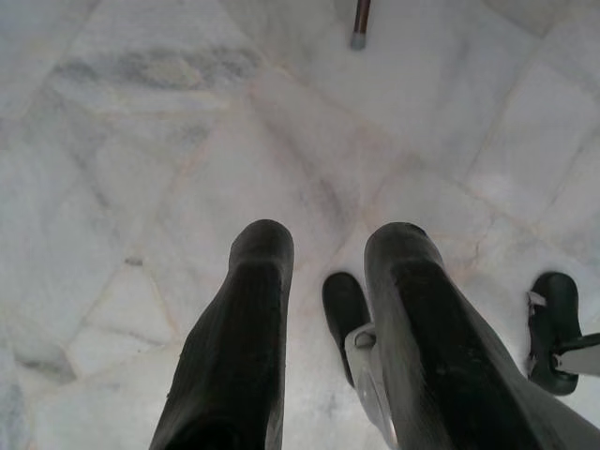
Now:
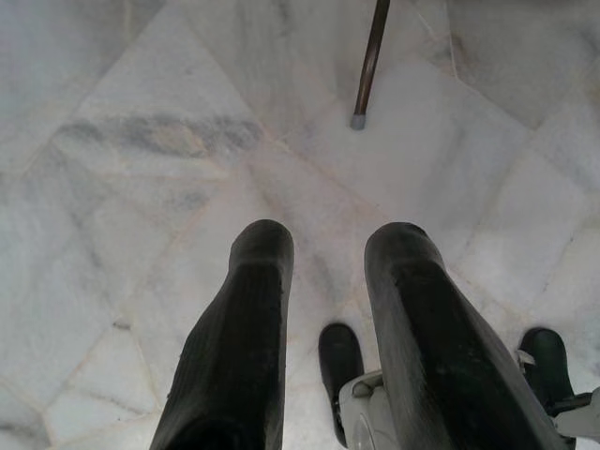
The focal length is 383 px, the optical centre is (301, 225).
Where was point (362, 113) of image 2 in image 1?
[362, 32]
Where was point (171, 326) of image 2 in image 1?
[182, 259]
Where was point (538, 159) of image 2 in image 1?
[546, 69]
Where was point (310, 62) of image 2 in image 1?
out of view
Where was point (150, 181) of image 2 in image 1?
[150, 117]
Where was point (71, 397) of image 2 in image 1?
[91, 333]
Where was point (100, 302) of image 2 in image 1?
[111, 240]
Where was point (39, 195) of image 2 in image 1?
[40, 139]
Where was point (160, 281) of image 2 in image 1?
[168, 216]
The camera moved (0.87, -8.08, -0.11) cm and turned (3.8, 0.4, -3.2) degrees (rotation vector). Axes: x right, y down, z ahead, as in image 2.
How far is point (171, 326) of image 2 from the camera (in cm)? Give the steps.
Match in image 1: (182, 259)
Lens distortion: small
Corrected for the turn = (182, 259) rotated by (-3.8, -0.4, 3.2) degrees = (176, 278)
Disparity in y = 278 − 326 = -48 px
Pixels from centre = 278 − 225 = 53 px
Depth = (focal length × move down − pixels from centre × move ahead) ÷ disparity = (383 × (-8.08) − 53 × (-0.11)) ÷ (-48) = (-3094.64 − (-5.83)) ÷ (-48) = -3088.81 ÷ (-48) = 64.4 cm
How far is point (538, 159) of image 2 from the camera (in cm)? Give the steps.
Match in image 1: (546, 69)
Lens distortion: small
Corrected for the turn = (546, 69) rotated by (-3.8, -0.4, 3.2) degrees = (544, 112)
Disparity in y = 112 − 159 = -47 px
Pixels from centre = 112 − 225 = -113 px
Depth = (focal length × move down − pixels from centre × move ahead) ÷ disparity = (383 × (-8.08) − (-113) × (-0.11)) ÷ (-47) = (-3094.64 − 12.43) ÷ (-47) = -3107.07 ÷ (-47) = 66.1 cm
